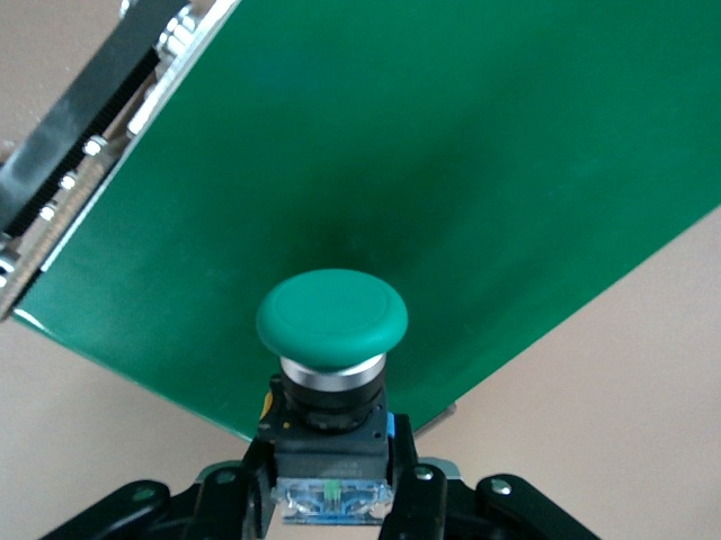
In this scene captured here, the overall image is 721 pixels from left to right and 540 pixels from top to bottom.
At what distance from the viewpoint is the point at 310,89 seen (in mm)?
118

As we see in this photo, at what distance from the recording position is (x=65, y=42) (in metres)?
0.166

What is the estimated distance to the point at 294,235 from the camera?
139 millimetres

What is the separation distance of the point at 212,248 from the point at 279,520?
0.270m

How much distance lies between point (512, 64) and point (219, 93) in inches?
3.13

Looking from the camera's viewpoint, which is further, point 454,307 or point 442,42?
point 454,307

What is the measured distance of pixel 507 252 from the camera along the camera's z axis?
14.5 centimetres

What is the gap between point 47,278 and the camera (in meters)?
0.140

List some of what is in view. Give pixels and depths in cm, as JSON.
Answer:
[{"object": "green-capped button", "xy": [331, 321], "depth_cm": 10.3}]

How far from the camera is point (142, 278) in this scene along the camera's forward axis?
14.3cm

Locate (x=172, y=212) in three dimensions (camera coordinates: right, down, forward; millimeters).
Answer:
(-58, -19, 132)

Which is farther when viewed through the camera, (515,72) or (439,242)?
(439,242)

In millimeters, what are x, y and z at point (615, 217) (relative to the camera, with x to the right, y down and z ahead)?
(82, -19, 141)

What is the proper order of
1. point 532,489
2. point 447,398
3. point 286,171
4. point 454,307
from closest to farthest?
point 532,489 → point 286,171 → point 454,307 → point 447,398

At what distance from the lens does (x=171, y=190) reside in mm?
129

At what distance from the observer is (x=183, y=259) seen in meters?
0.141

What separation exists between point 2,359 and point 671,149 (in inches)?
12.58

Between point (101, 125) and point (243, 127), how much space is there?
2.06 inches
